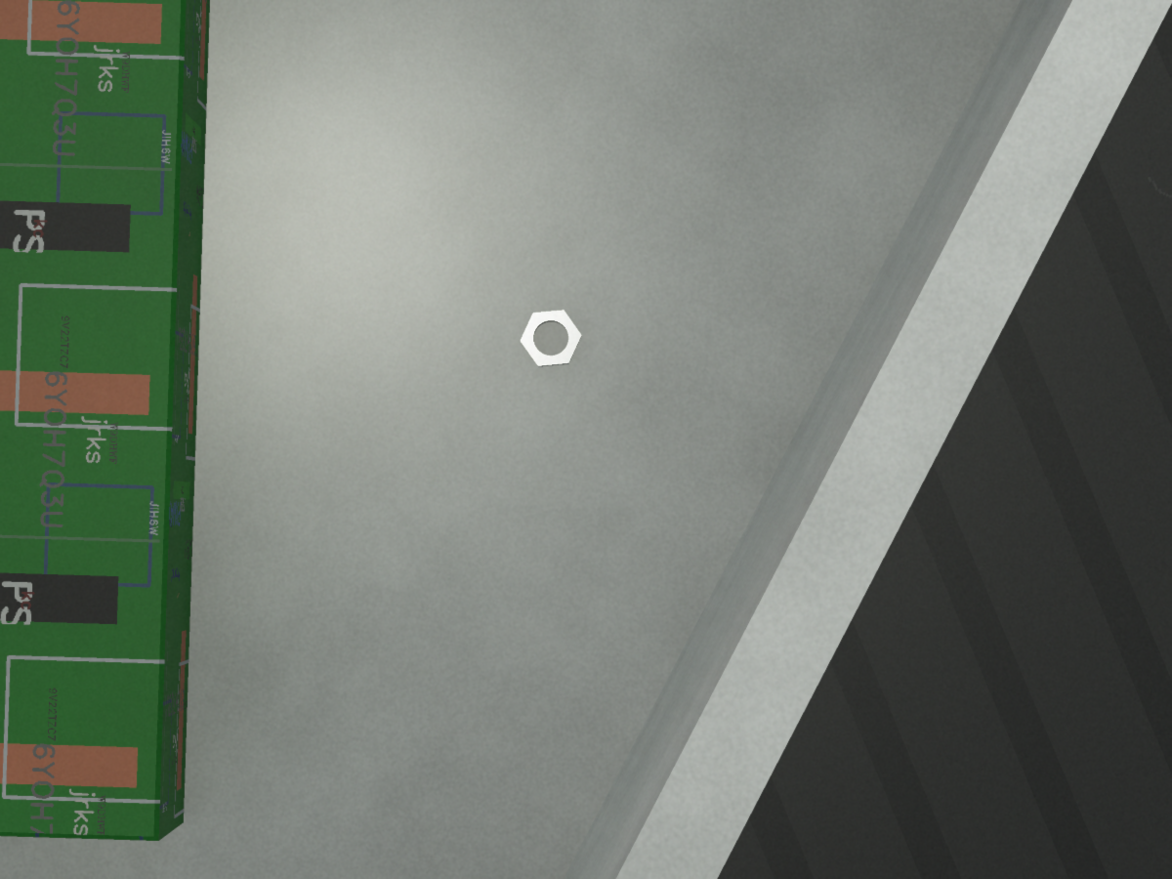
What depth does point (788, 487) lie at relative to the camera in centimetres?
59.2

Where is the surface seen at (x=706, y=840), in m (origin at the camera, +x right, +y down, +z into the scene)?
(0.016, 0.055, 0.505)

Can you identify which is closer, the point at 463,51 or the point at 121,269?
the point at 121,269

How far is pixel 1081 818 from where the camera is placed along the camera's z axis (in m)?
0.68

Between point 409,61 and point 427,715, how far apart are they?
119 millimetres

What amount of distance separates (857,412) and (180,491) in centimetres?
17.8

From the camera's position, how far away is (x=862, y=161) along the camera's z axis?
67.5 centimetres

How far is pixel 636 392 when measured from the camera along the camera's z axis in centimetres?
67.4

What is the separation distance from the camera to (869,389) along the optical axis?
1.668ft

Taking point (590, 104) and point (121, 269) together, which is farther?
point (590, 104)

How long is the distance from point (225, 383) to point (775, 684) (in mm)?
197

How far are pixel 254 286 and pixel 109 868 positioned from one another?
0.358 feet

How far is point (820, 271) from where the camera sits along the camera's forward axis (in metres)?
0.67

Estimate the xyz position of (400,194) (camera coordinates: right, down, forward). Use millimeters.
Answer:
(-34, -45, 675)

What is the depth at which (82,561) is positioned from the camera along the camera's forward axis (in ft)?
2.08

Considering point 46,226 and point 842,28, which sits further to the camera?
point 842,28

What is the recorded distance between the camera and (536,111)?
2.215 feet
